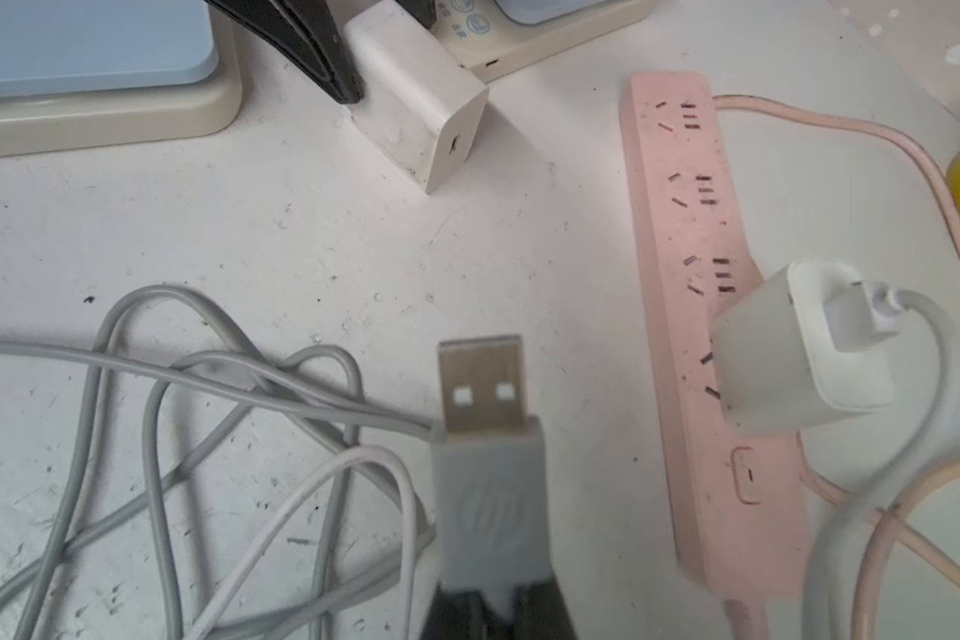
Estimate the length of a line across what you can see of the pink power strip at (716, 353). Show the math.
True size ≈ 22.6 cm
Edge pixels: (676, 73), (752, 601)
Size in the image = √((752 - 676)² + (601 - 73)²) = 533 px
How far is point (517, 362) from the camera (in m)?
0.072
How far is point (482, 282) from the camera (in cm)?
22.8
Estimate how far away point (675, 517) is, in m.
0.204
